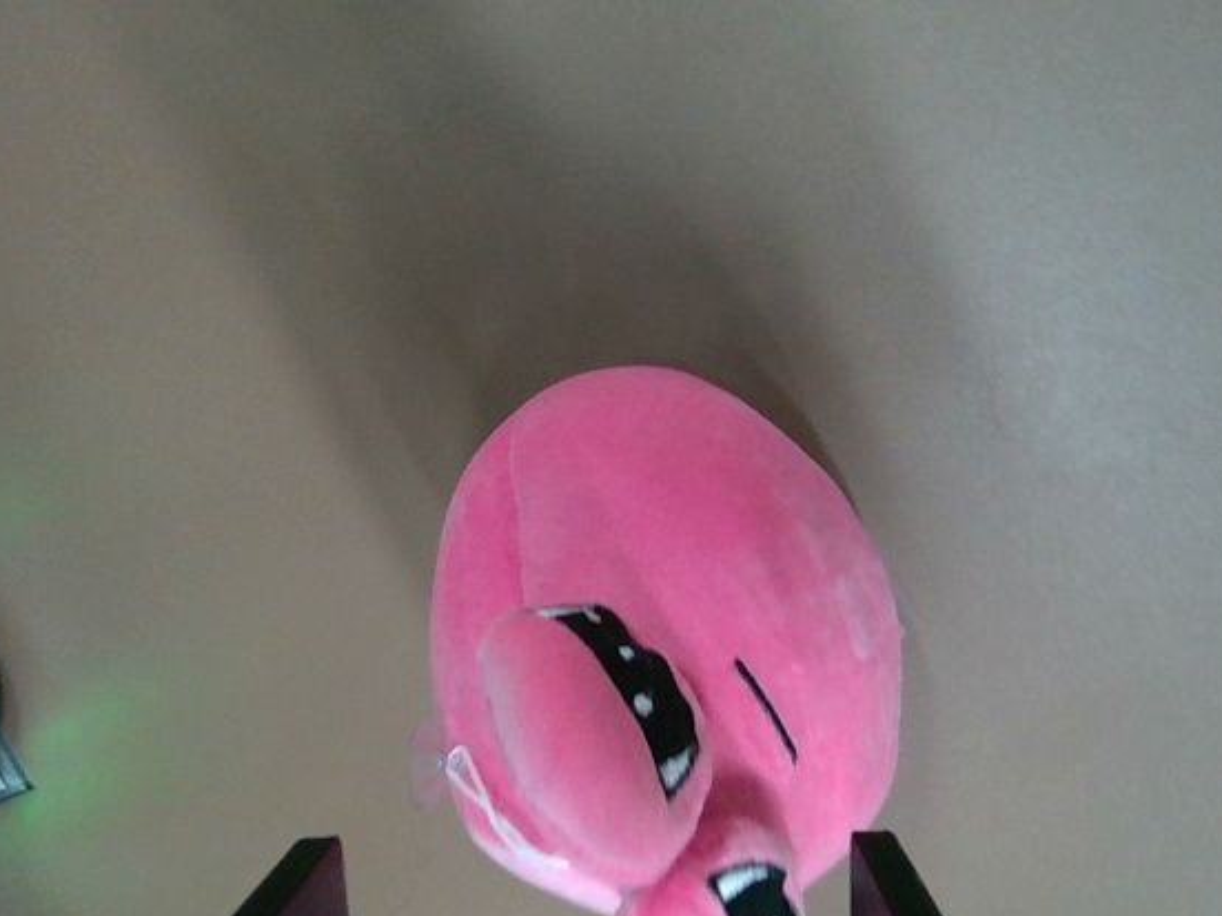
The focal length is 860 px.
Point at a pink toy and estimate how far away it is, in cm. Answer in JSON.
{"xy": [666, 633], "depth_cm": 21.8}
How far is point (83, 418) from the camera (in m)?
0.420
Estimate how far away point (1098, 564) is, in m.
0.303
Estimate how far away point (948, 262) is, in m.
0.291
